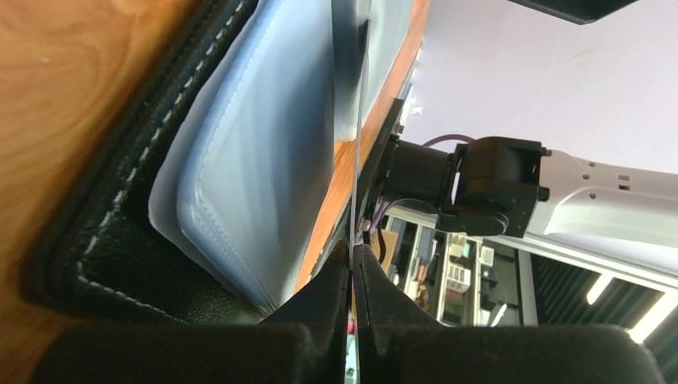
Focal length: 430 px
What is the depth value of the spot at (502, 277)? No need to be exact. approx. 4665 millimetres
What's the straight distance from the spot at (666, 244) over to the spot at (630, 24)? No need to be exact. approx. 363 millimetres
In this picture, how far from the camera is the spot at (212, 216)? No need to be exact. approx. 62 millimetres
